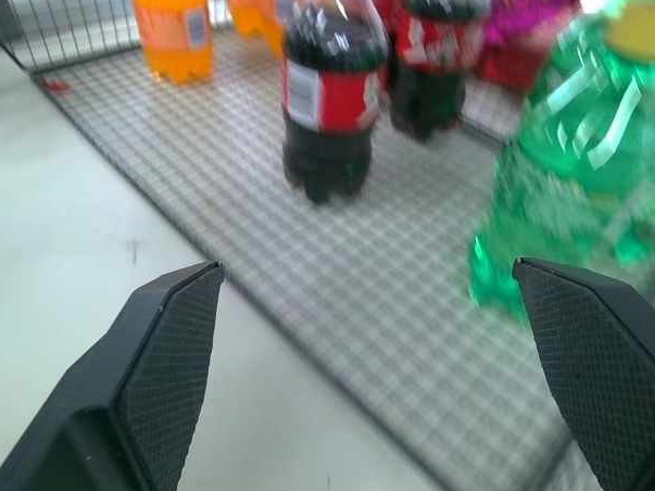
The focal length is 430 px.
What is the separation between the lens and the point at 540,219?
194mm

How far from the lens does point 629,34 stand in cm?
15.3

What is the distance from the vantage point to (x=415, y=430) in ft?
0.663

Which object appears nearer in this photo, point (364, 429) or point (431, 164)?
point (364, 429)

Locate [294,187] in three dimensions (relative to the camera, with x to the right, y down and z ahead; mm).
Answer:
(-23, -42, 312)

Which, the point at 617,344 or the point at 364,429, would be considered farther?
the point at 364,429

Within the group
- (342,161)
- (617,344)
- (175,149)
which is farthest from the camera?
(175,149)

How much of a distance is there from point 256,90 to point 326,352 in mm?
275

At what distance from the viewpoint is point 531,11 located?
15.68 inches

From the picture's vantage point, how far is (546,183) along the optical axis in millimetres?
183

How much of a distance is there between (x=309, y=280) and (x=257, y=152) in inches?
5.15

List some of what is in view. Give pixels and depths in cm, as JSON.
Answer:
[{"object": "green bottle", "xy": [575, 197], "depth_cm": 17.9}]

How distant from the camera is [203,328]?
8.8 cm

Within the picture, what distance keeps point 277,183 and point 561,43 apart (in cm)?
19.5

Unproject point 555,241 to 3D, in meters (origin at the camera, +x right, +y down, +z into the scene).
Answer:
(0.107, -0.002, 0.200)

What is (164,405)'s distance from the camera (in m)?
0.067

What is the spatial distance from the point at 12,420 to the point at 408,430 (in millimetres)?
181

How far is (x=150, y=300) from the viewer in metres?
0.073
